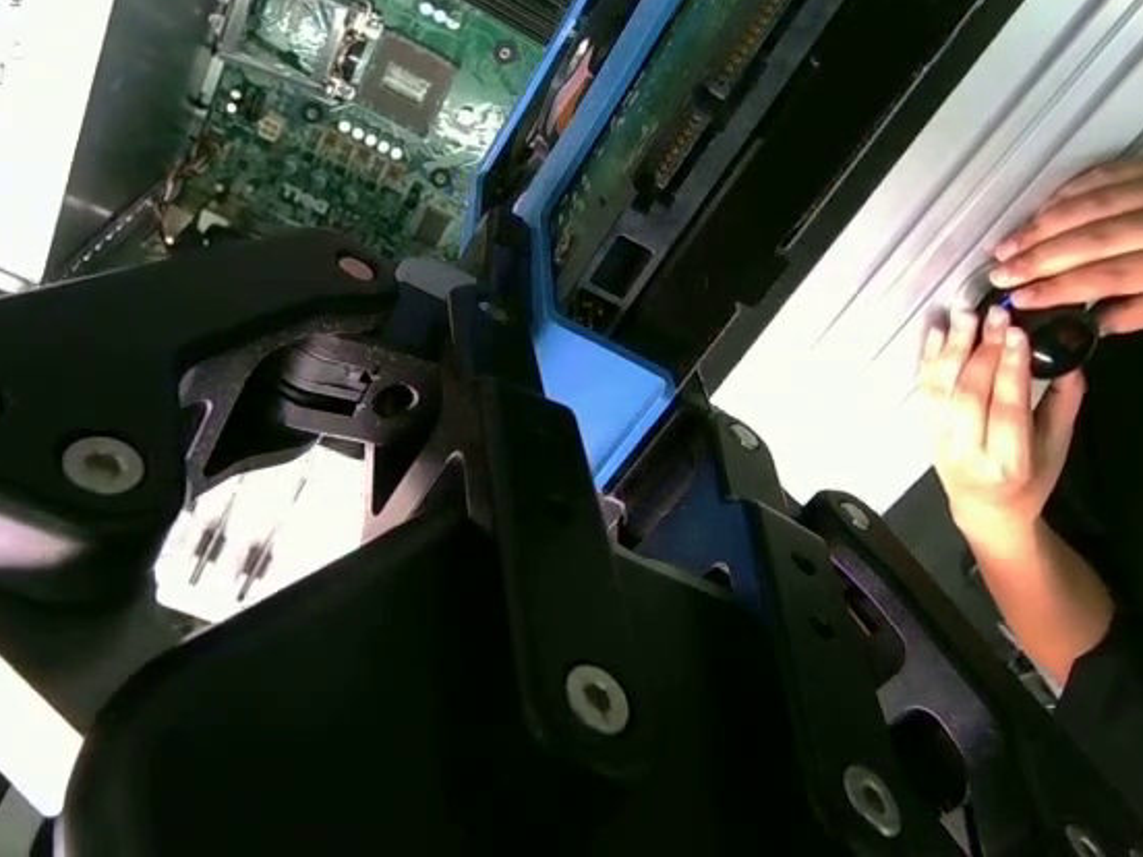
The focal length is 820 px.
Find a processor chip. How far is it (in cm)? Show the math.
Pixel: (408, 79)
Edges: (387, 119), (423, 47)
Span in pixels = sqrt((423 - 387)**2 + (119 - 47)**2) = 80 px
Actual span ~ 4.1 cm
Distance from the camera = focal length * actual span / span in pixels = 820 * 4.1 / 80 = 42.0 cm
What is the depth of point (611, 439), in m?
0.136
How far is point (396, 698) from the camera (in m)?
0.066
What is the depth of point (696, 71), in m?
0.125
